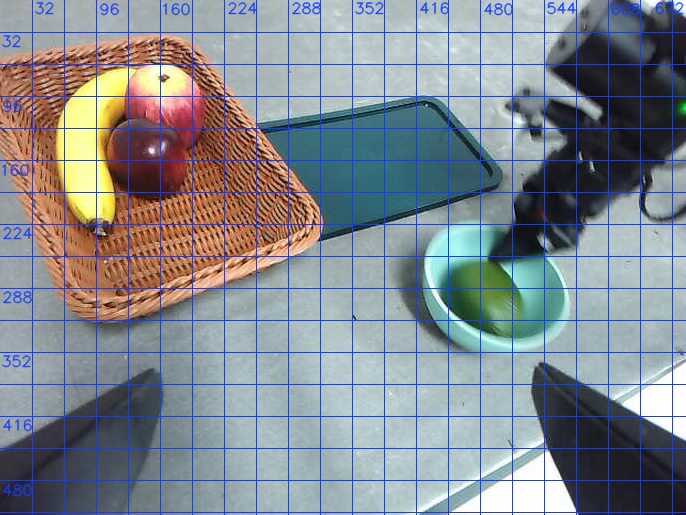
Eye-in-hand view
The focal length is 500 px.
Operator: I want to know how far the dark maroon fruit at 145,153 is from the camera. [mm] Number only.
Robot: 407
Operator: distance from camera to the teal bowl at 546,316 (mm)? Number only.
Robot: 431
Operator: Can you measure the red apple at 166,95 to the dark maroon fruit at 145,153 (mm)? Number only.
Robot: 61
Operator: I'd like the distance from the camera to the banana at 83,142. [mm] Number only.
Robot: 415
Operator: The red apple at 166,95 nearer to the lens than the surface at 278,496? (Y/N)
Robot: N
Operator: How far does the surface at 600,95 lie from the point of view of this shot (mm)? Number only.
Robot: 355
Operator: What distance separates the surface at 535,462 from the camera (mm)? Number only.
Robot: 388
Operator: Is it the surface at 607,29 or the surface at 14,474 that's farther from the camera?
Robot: surface at 607,29
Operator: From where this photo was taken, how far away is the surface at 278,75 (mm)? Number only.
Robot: 606
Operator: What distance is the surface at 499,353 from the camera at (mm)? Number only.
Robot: 402
